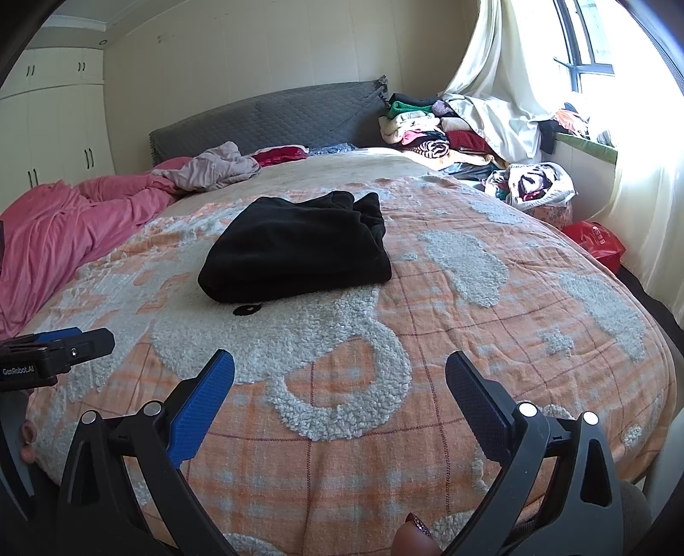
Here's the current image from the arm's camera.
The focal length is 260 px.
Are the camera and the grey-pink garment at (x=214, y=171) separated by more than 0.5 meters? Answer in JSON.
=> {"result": true}
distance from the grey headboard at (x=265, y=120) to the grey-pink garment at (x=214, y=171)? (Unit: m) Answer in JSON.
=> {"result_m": 1.050}
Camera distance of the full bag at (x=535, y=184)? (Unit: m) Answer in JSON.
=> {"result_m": 1.045}
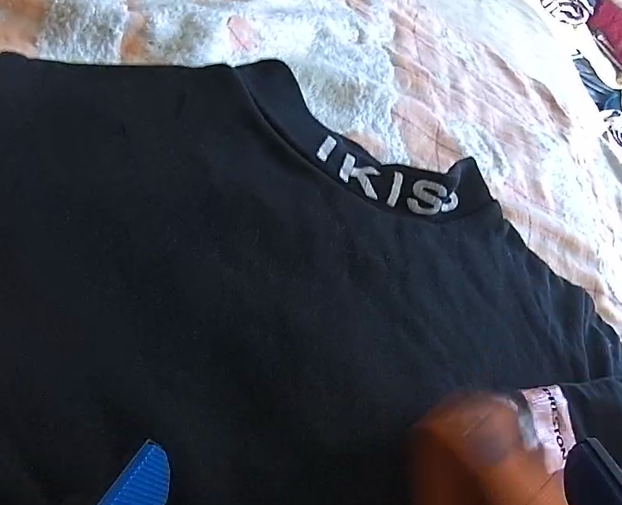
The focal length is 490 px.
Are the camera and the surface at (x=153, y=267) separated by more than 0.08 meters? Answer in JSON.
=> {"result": true}
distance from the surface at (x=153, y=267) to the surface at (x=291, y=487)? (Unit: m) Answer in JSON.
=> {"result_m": 0.080}
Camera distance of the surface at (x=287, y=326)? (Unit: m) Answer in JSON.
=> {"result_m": 0.165}
